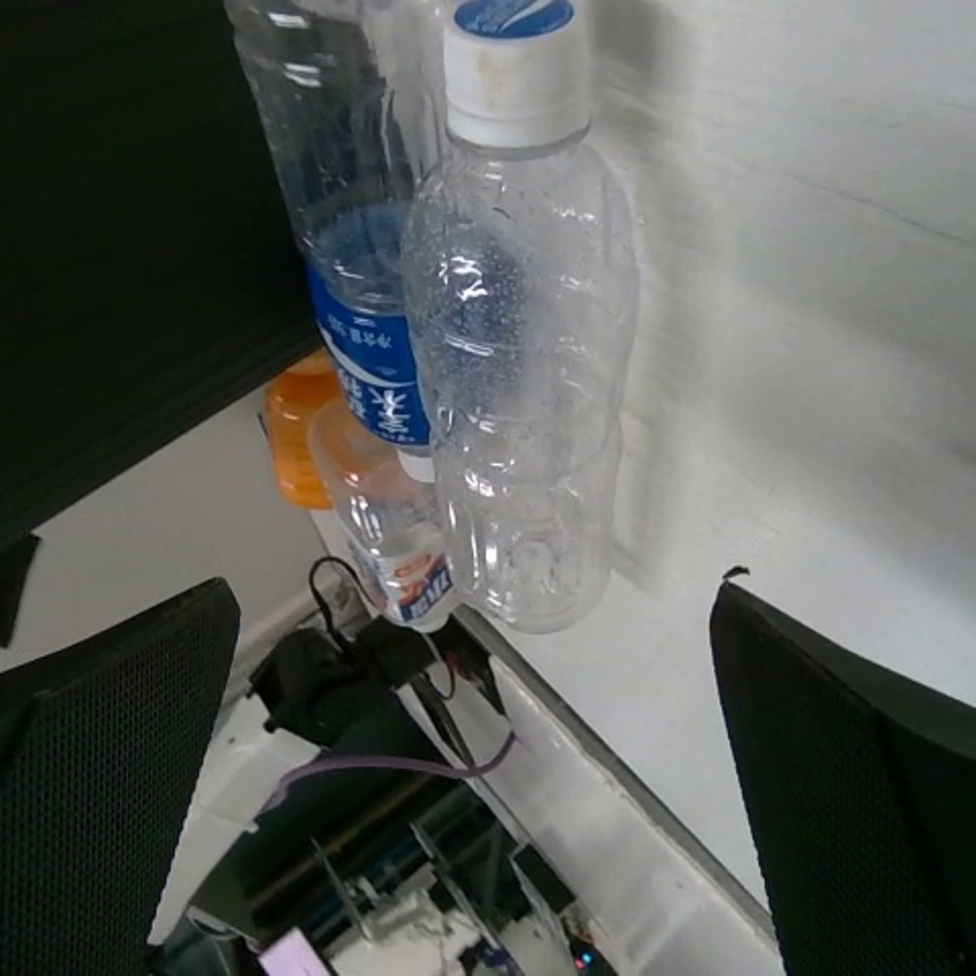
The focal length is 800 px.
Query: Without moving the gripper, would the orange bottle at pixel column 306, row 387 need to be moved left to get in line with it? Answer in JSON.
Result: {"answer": false}
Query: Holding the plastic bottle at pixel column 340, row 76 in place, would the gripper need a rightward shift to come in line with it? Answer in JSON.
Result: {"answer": false}
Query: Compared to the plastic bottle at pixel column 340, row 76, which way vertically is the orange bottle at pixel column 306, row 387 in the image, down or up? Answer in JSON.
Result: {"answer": "down"}
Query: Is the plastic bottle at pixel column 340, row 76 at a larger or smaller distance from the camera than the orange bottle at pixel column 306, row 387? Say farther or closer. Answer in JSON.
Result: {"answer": "closer"}
